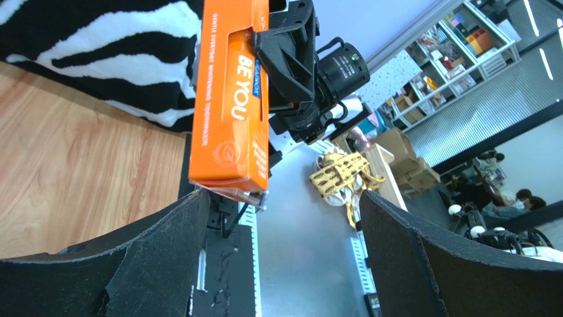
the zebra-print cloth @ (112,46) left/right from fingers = Left by 24.7 centimeters.
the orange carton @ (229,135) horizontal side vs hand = Left.
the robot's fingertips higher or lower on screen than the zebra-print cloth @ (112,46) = Lower.
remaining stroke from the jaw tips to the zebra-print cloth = 29.7 centimeters.
